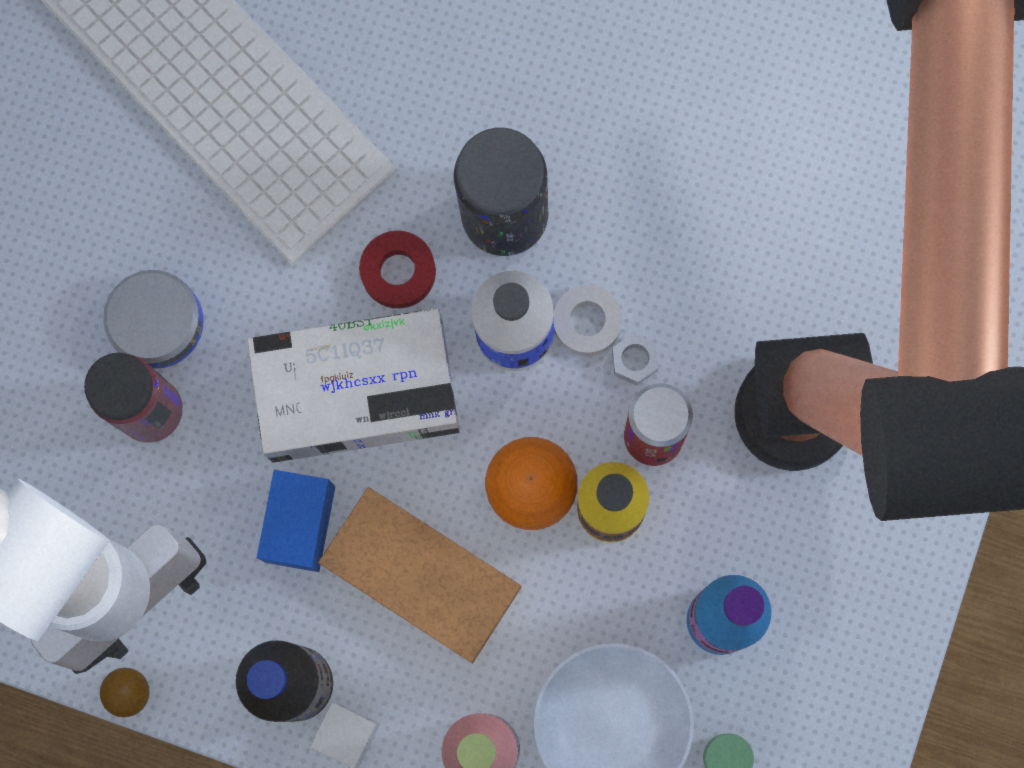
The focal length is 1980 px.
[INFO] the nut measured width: 0.04 m.
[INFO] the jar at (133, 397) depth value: 1.64 m.
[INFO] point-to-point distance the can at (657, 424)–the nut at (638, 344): 0.15 m.
